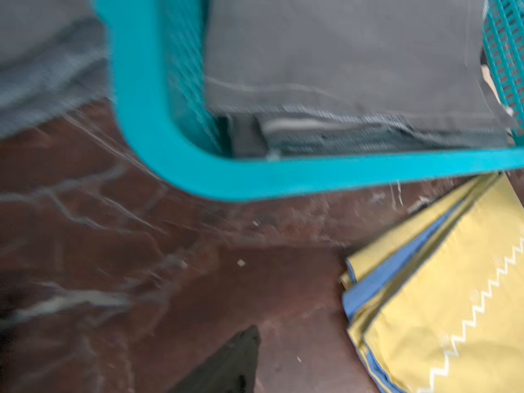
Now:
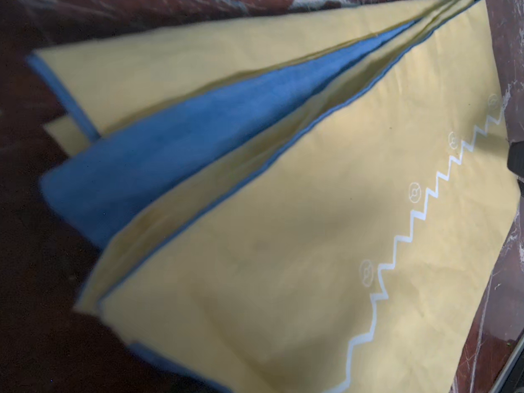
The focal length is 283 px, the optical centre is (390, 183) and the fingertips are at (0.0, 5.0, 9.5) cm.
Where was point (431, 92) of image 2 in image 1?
[477, 234]
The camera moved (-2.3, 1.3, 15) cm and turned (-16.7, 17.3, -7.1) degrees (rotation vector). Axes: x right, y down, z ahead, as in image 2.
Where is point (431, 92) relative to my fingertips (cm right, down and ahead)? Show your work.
Match in image 1: (477, 234)
Lens distortion: small, but non-square pixels can throw off triangulation
Estimated depth ≈ 16.7 cm
Right of the camera ≈ 2.4 cm
Down from the camera ≈ -5.1 cm
From the fingertips = (right, down, depth) - fingertips = (2.4, -5.1, 16.7) - (0.0, 5.0, 9.5) = (2.4, -10.1, 7.2) cm
Between the fingers? no
